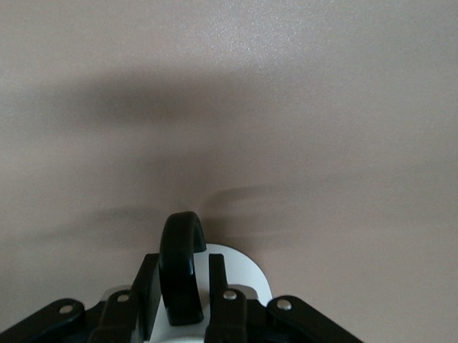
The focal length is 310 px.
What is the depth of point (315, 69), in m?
0.178
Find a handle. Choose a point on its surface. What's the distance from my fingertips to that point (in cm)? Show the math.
Where the fingertips would meet: at (184, 271), depth ≈ 16.4 cm
Handle: at (182, 274), depth ≈ 13.0 cm
Ahead = object depth − fingertip depth = 13.0 − 16.4 = -3.4 cm
Right of the fingertips ≈ 0.2 cm
Down from the fingertips ≈ -1.1 cm
Total distance = √(ahead² + right² + down²) = √((-3.4)² + 0.2² + (-1.1)²) = 3.6 cm
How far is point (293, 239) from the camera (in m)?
0.208
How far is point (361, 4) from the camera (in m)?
0.169
